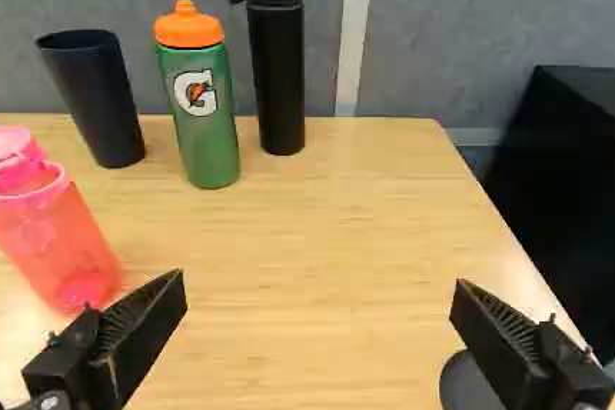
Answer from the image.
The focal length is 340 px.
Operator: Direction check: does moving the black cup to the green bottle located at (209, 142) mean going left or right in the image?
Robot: right
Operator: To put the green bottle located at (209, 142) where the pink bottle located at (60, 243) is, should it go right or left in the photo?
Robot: left
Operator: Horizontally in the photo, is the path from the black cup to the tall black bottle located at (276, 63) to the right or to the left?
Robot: right
